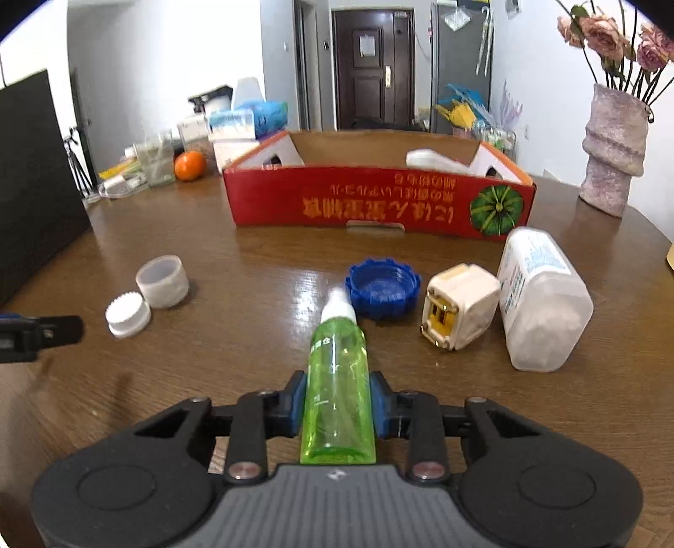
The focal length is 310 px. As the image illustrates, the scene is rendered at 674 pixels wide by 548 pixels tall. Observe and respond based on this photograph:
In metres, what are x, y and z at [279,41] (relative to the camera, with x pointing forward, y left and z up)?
(2.232, 0.576, 2.586)

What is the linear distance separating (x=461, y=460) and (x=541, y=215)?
38.6 cm

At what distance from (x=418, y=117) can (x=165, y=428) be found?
482.7 cm

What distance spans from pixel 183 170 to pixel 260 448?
1.944 ft

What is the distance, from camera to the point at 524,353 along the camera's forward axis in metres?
0.170

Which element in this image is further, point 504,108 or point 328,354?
point 504,108

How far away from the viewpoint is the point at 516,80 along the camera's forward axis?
1448 mm

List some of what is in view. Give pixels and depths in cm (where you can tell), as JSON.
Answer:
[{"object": "white plastic bottle", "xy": [544, 299], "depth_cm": 15.1}, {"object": "pink vase", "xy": [613, 156]}, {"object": "blue lid", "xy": [382, 289], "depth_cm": 22.8}, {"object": "green spray bottle", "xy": [339, 380], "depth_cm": 12.7}, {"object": "cream plug adapter", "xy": [459, 308], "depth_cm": 17.3}, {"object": "red cardboard box", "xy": [379, 207], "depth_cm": 30.3}]

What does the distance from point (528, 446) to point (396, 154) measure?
49.4 centimetres

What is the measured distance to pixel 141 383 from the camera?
18.0cm

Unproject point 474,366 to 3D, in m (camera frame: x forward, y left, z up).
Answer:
(0.184, -0.087, -0.039)

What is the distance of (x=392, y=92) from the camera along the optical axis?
3782 mm

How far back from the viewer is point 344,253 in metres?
0.289

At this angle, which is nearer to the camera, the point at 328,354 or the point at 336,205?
the point at 328,354

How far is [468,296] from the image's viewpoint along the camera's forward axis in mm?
175

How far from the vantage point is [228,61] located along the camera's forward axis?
2.075m

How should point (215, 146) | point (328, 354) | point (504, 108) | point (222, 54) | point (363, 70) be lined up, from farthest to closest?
point (363, 70), point (222, 54), point (504, 108), point (215, 146), point (328, 354)

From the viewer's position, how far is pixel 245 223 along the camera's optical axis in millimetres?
340
